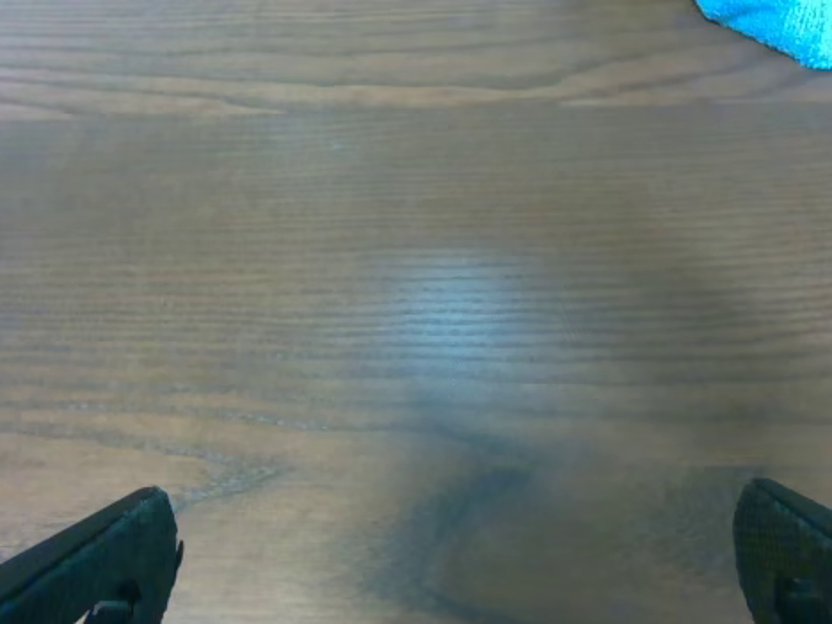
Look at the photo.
end effector advance needed to reach the cloth at x=822, y=29: 9.9 in.
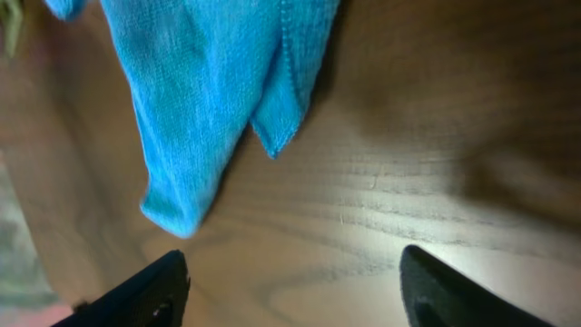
end effector advance needed to reach the cloth at x=221, y=57: 2.6 in.
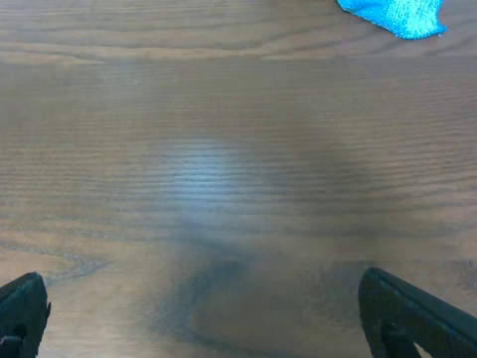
end effector advance needed to reach the cloth at x=407, y=16: 9.9 in.
